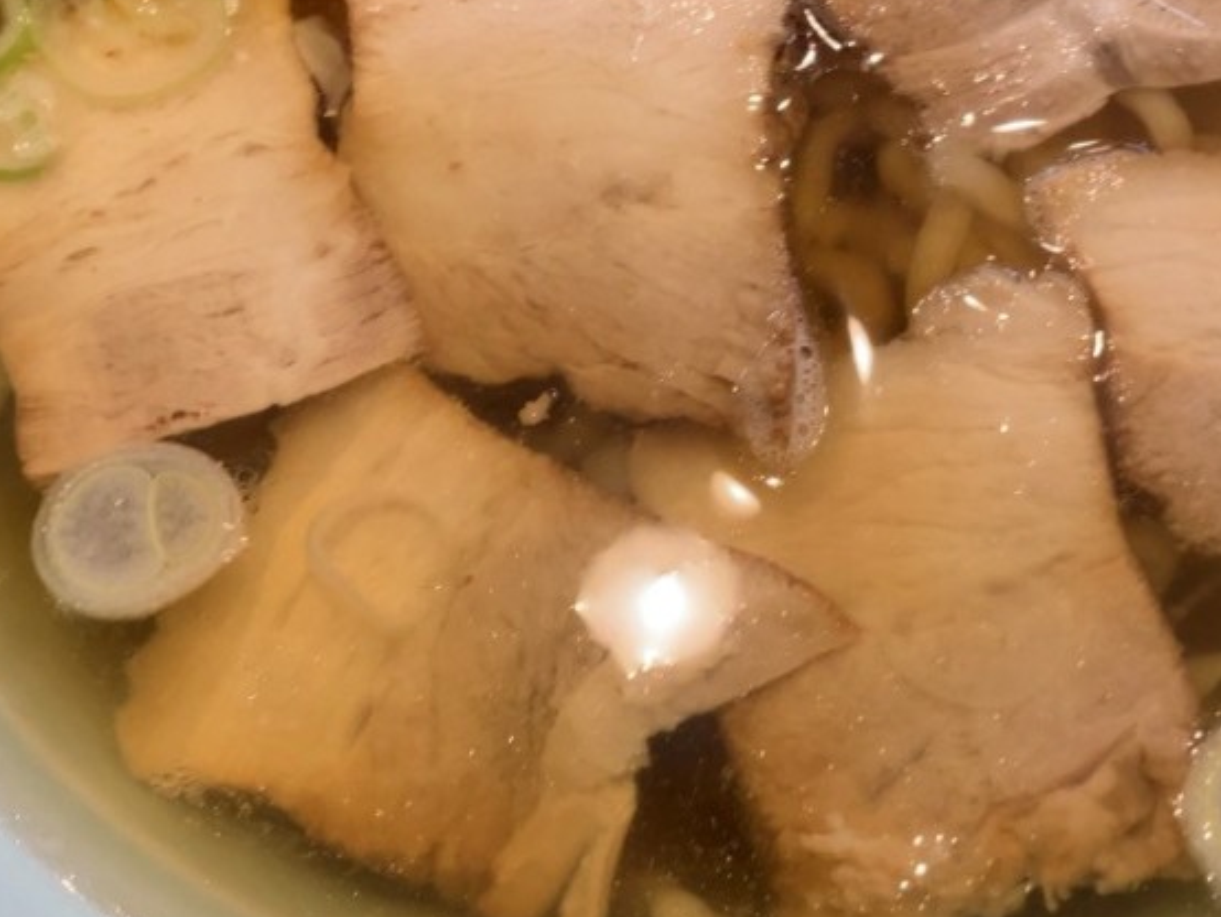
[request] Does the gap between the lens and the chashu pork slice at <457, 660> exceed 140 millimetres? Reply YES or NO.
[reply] YES.
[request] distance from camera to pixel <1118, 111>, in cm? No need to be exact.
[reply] 26 centimetres.
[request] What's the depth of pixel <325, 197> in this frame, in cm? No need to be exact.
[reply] 25 centimetres.
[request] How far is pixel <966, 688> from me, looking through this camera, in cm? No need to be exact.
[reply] 24 centimetres.
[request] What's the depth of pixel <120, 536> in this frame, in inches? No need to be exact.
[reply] 10 inches.
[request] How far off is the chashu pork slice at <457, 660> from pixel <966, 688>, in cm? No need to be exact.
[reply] 4 centimetres.
